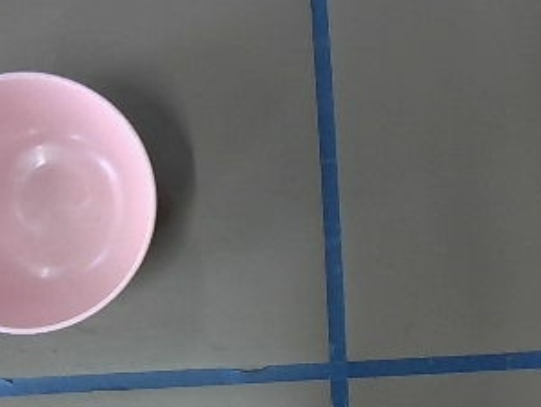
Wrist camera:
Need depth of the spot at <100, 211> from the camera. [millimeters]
486
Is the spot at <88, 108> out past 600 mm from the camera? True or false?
False
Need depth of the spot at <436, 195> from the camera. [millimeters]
484
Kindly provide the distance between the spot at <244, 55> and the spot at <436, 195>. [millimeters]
138
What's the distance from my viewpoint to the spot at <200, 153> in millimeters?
491
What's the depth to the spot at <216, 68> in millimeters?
494
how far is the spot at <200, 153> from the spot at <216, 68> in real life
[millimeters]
51
